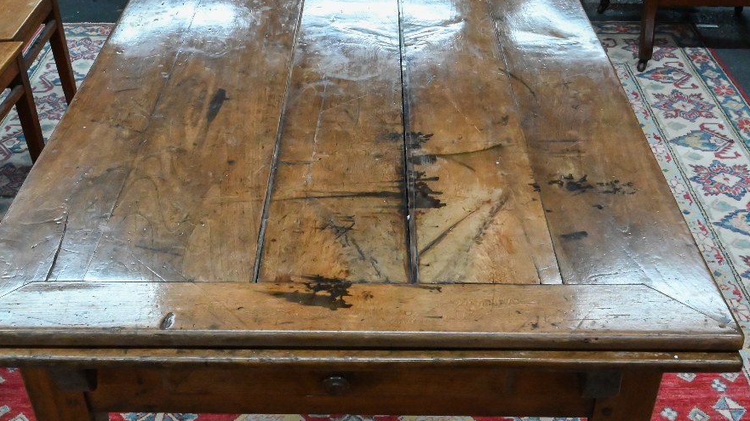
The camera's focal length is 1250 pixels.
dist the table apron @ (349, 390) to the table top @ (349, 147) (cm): 41.8
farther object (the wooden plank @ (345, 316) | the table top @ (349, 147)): table top
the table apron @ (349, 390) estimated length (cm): 69.9
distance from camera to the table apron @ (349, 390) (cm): 166.0
